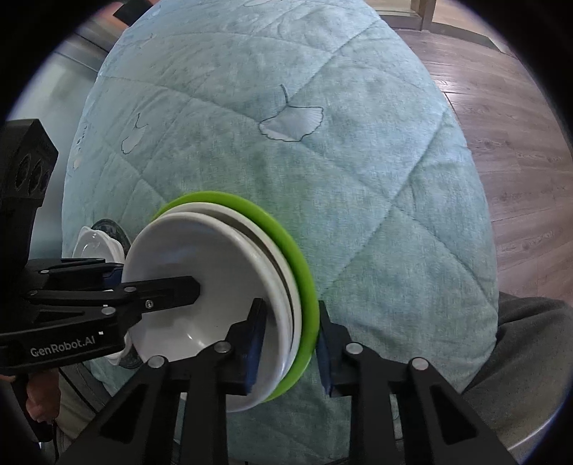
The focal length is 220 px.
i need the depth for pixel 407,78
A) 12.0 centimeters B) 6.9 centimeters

A) 12.0 centimeters

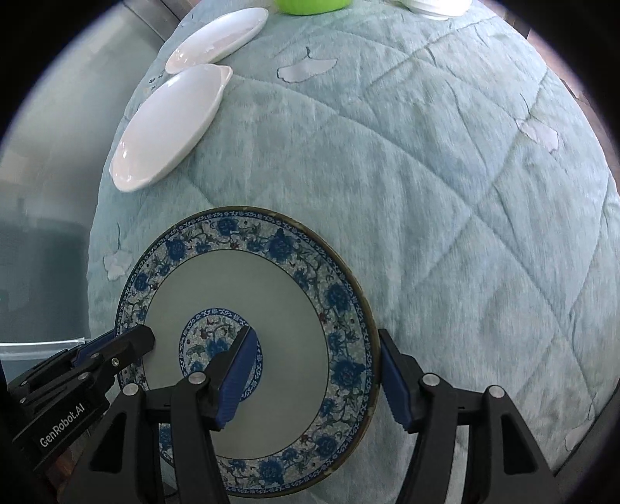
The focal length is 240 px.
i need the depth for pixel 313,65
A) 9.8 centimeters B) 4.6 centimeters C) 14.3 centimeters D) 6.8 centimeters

C) 14.3 centimeters

